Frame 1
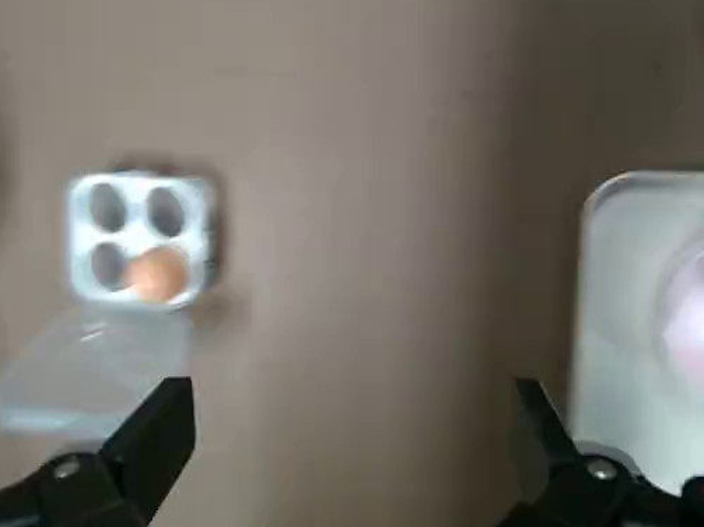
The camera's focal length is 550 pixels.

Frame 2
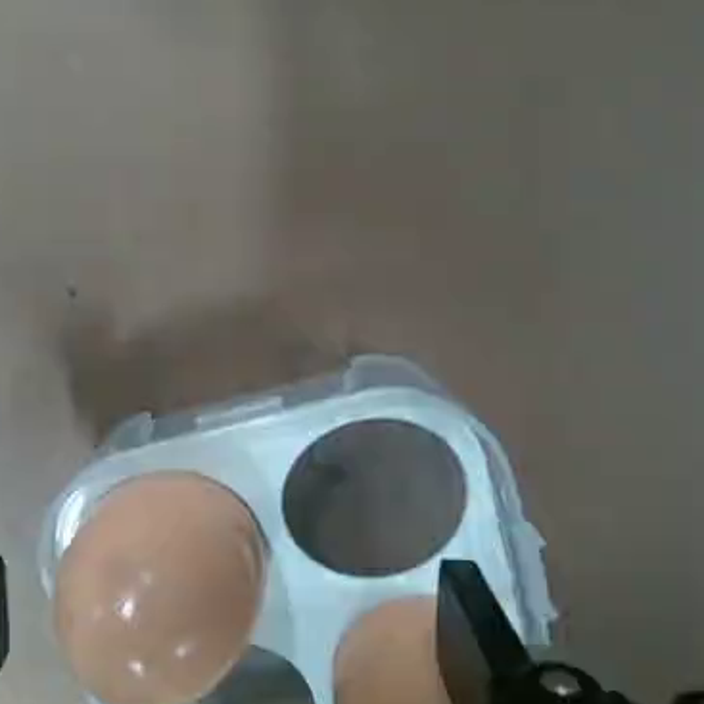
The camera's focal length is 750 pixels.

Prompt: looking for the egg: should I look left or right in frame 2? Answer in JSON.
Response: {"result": "left"}

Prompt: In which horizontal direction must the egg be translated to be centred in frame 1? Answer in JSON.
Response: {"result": "right"}

